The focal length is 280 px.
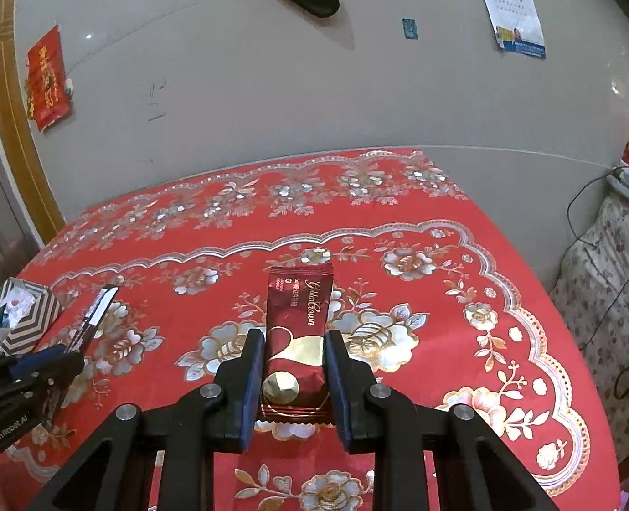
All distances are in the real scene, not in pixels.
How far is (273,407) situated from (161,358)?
13.1 cm

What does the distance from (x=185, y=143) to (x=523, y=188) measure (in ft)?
2.79

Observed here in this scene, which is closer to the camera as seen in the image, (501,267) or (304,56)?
(501,267)

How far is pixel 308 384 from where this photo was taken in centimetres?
10.0

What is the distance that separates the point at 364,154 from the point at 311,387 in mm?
484

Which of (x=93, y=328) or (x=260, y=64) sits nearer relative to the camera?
(x=93, y=328)

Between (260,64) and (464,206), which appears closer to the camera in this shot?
(464,206)

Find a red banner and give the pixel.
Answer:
[45,83]

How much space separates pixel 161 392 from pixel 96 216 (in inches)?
21.58

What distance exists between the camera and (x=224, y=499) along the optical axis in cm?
9.8

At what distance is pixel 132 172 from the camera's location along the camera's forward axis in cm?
56.2

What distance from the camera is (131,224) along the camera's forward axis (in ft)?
1.32

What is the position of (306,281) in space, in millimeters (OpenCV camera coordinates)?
(-4, 13, 141)

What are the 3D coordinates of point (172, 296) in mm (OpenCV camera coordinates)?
(-133, 37, 238)

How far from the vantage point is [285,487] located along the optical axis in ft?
0.34

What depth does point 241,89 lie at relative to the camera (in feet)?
1.57

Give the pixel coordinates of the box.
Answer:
[29,318]

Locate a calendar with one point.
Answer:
(514, 10)

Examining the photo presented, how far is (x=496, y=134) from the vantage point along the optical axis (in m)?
0.52

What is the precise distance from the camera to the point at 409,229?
11.01 inches
